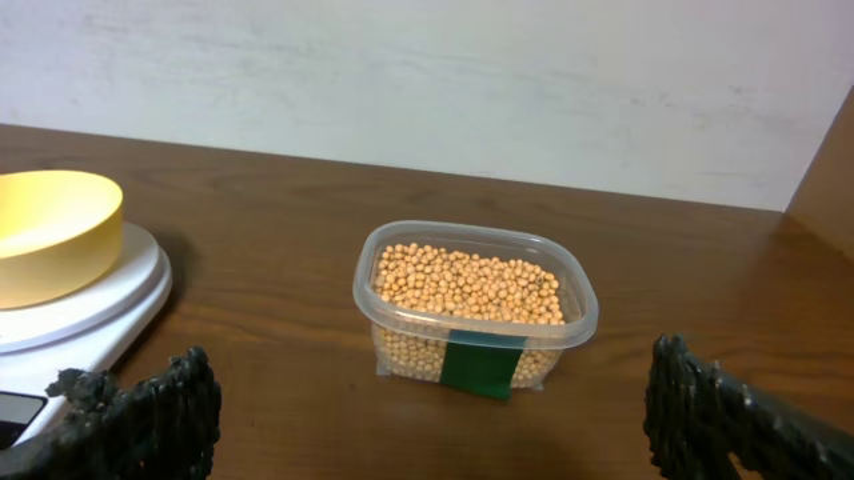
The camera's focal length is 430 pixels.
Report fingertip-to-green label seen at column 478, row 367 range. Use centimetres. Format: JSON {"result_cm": 19}
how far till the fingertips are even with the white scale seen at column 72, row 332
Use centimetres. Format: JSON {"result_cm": 14}
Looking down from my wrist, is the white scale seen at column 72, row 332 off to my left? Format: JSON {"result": true}
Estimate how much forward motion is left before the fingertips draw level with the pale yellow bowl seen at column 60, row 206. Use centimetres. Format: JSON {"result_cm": 23}
